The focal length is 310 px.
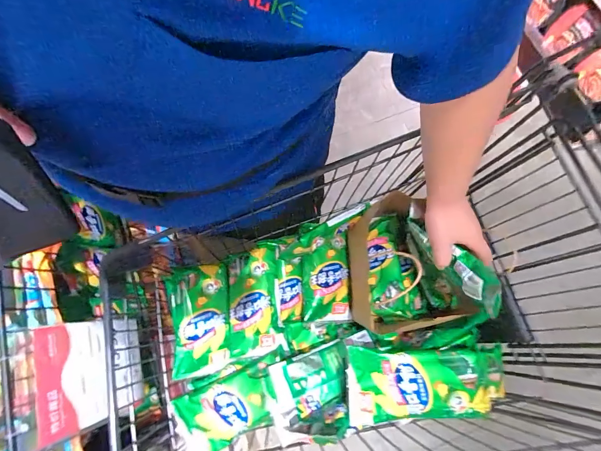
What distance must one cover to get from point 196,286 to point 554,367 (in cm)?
61.3

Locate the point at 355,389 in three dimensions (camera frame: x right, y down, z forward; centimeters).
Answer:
(8.2, 24.0, 46.6)

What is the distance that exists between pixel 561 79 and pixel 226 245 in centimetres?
60.4

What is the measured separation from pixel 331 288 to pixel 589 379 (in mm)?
404

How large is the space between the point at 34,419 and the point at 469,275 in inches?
22.79

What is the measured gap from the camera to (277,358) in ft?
1.834

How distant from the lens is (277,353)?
22.26 inches

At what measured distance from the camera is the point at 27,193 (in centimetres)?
20.1

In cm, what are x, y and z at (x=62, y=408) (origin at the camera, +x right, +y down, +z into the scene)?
(-31.2, 23.9, 44.3)

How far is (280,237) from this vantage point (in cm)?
64.5

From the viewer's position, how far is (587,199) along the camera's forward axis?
0.389 meters

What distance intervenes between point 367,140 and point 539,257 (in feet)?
2.524

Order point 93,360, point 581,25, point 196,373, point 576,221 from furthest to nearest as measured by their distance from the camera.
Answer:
1. point 581,25
2. point 196,373
3. point 93,360
4. point 576,221

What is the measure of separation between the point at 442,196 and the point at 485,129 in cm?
10.2

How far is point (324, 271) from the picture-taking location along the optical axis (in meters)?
0.617

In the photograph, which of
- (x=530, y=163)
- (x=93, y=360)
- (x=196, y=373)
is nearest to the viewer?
(x=530, y=163)

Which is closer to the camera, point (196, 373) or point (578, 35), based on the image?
point (196, 373)

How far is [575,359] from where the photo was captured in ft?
1.459

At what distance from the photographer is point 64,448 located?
0.437 m

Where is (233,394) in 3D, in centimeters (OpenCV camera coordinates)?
(-11.0, 28.1, 54.5)

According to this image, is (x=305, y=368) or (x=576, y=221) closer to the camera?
(x=576, y=221)

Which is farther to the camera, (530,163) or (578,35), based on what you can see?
(578,35)

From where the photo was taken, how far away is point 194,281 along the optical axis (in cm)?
60.7
